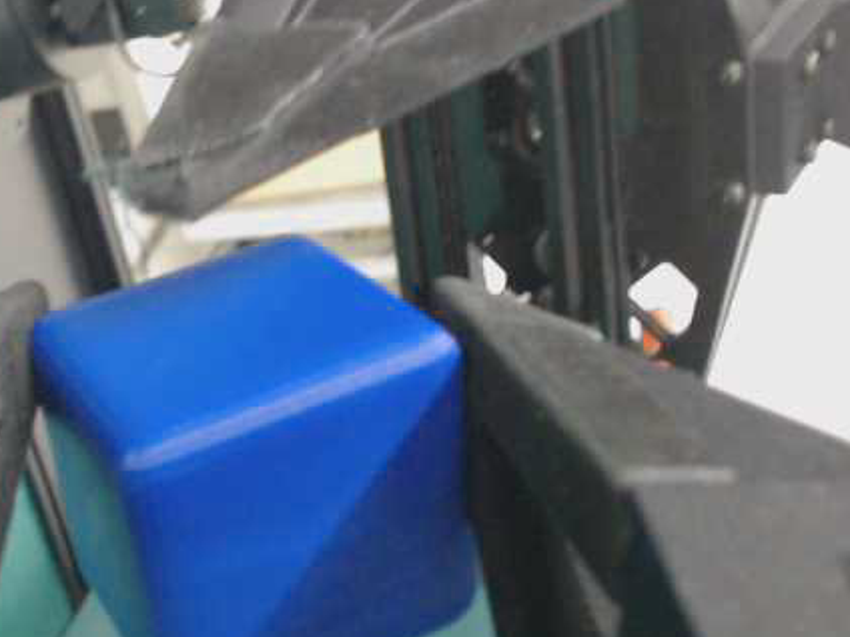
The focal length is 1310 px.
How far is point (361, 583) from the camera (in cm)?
13.0
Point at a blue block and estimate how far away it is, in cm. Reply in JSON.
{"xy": [255, 407], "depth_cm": 11.8}
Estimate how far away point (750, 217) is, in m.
0.217
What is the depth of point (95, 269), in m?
0.772
